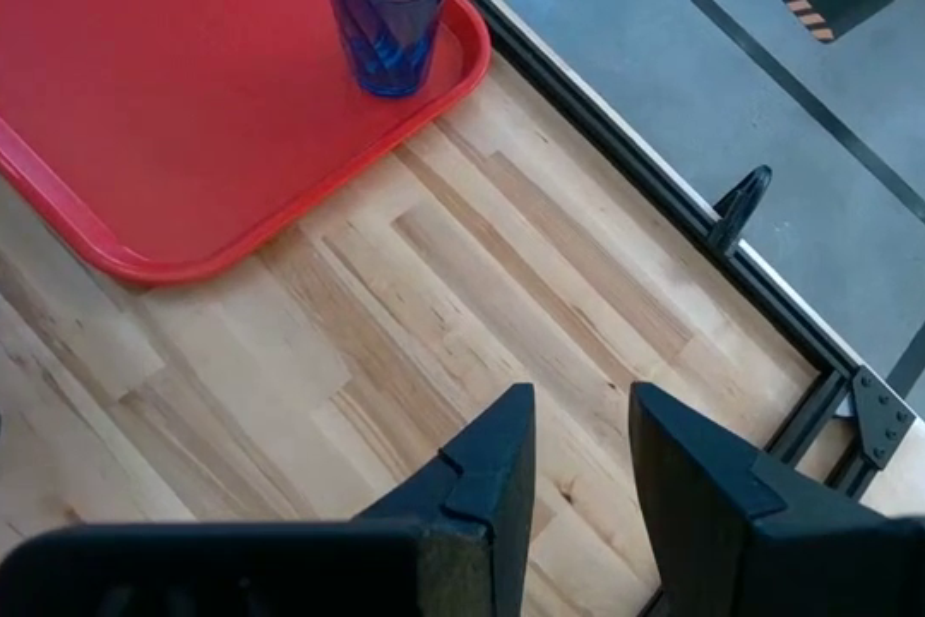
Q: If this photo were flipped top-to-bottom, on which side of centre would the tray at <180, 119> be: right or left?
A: left
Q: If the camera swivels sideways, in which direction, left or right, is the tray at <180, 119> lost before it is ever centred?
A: right
